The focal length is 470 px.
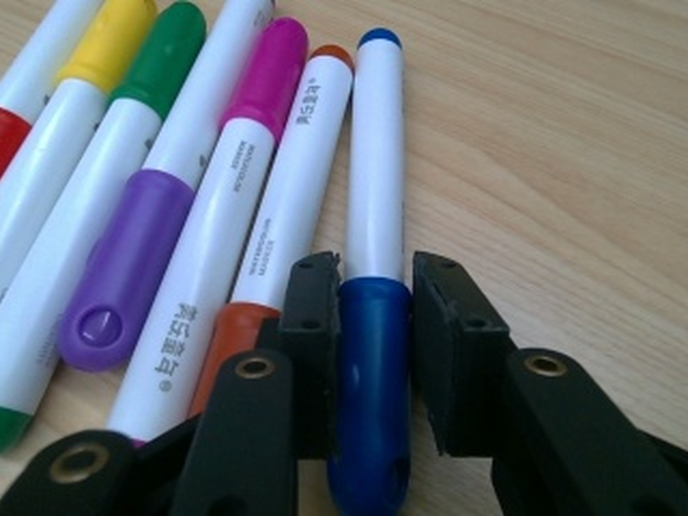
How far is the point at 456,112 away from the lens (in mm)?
147

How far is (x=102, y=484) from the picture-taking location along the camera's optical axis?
47 millimetres

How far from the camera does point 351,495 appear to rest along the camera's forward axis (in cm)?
7.7

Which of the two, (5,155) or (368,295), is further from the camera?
(5,155)

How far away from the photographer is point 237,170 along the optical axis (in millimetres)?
117

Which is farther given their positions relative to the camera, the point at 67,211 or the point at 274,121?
the point at 274,121

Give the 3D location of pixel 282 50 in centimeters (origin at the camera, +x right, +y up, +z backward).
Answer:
(-1.9, 6.3, -14.0)

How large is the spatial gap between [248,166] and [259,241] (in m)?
0.029

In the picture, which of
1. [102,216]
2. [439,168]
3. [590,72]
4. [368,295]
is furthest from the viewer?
[590,72]

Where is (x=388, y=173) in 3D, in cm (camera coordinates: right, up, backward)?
(1.0, 2.0, -10.8)

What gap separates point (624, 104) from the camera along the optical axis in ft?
0.501

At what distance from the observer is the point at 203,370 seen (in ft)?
0.293

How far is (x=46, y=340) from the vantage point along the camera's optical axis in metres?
0.097

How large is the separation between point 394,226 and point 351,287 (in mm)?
18

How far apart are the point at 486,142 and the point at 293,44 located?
0.218ft

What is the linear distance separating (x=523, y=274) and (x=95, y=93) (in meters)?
0.125

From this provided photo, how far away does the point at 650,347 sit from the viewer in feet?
0.373

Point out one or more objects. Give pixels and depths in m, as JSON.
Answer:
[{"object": "orange-capped marker", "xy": [282, 194], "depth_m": 0.105}, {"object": "blue marker", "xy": [370, 396], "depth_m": 0.080}]
